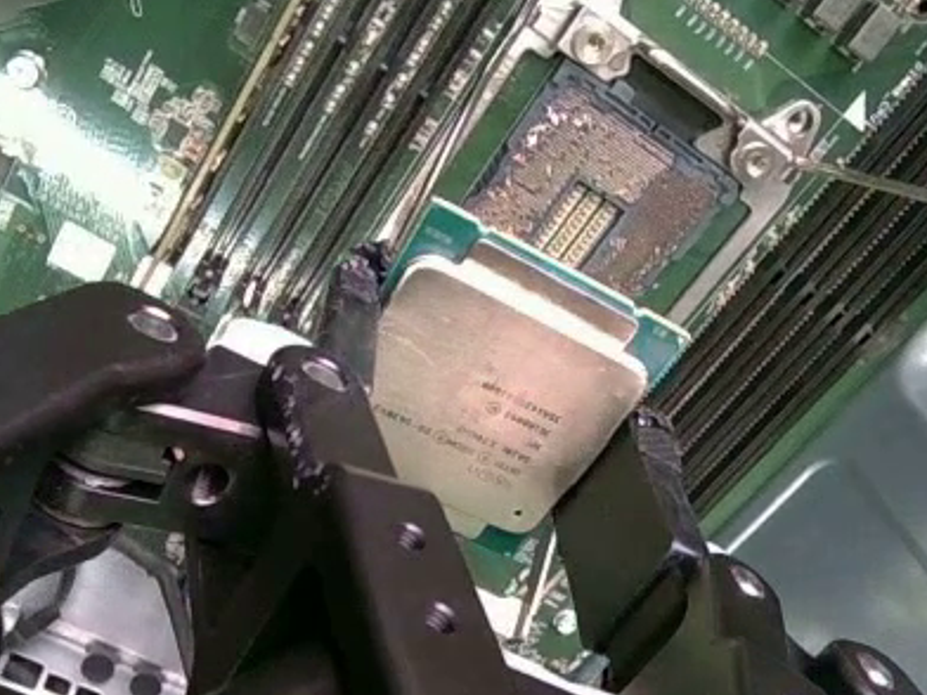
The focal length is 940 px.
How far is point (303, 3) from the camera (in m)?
0.193
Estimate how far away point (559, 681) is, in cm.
9.3
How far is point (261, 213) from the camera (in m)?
0.214
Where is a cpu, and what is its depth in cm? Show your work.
Pixel: (509, 412)
Opposite edges: (376, 325), (603, 447)
Span in the image = √((603 - 376)² + (447 - 325)²) = 258 px
True span ≈ 4.2 cm
Distance = focal length · true span / span in the image = 940 · 4.2 / 258 = 15.3 cm
